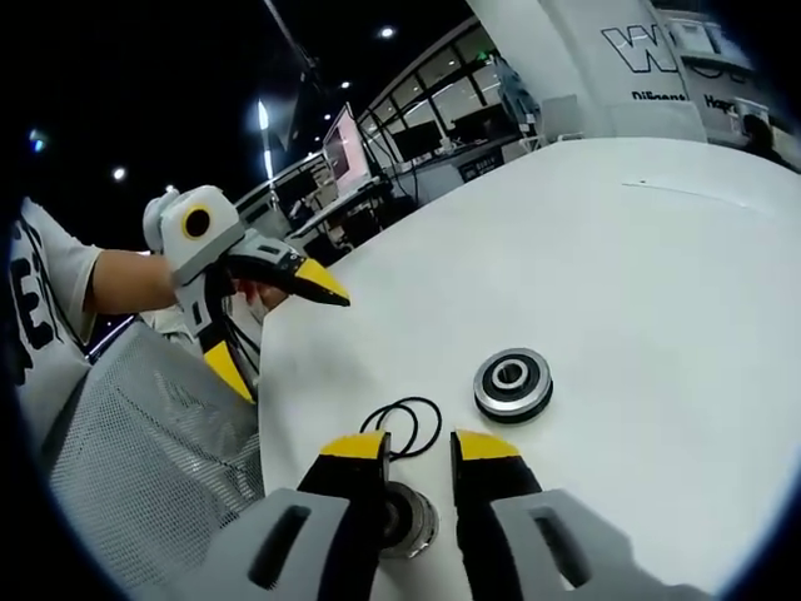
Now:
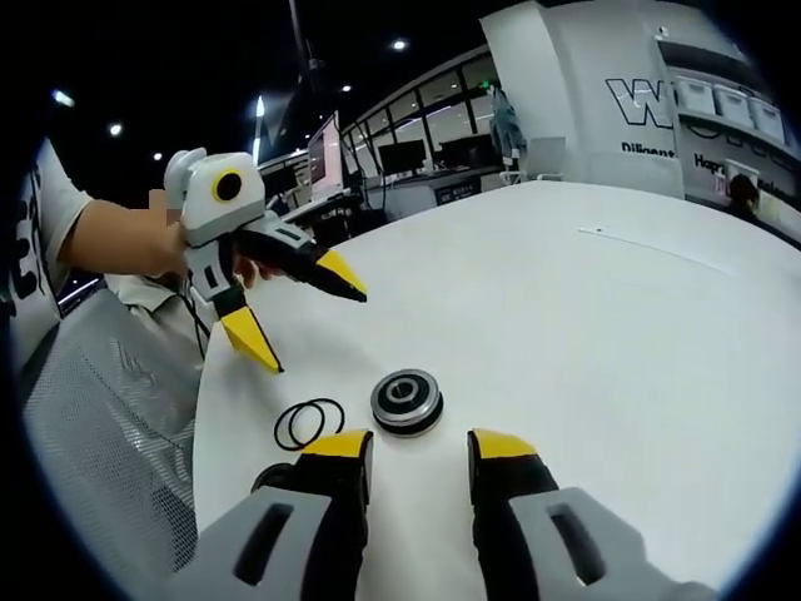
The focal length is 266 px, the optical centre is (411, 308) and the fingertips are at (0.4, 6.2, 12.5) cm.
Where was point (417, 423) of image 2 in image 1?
[529, 409]
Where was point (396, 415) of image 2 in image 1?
[504, 403]
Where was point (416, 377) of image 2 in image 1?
[523, 357]
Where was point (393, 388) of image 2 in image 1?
[499, 372]
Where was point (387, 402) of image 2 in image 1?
[493, 389]
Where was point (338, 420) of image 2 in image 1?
[434, 418]
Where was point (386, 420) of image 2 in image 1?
[493, 409]
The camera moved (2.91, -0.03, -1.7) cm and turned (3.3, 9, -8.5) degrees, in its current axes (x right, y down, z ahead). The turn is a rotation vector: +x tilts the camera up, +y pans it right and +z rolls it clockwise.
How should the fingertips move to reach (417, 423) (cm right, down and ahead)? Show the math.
In image 1: (529, 409)
Lens distortion: too large to triangulate
Estimated depth ≈ 13.7 cm
Right of the camera ≈ 0.3 cm
Down from the camera ≈ 6.3 cm
From the fingertips = (right, down, depth) - fingertips = (0.3, 6.3, 13.7) - (0.4, 6.2, 12.5) = (-0.1, 0.1, 1.2) cm
Between the fingers? maybe
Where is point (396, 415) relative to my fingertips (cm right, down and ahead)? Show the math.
In image 1: (504, 403)
Lens distortion: too large to triangulate
Estimated depth ≈ 14.0 cm
Right of the camera ≈ -0.8 cm
Down from the camera ≈ 6.0 cm
From the fingertips = (right, down, depth) - fingertips = (-0.8, 6.0, 14.0) - (0.4, 6.2, 12.5) = (-1.2, -0.2, 1.5) cm
Between the fingers? maybe
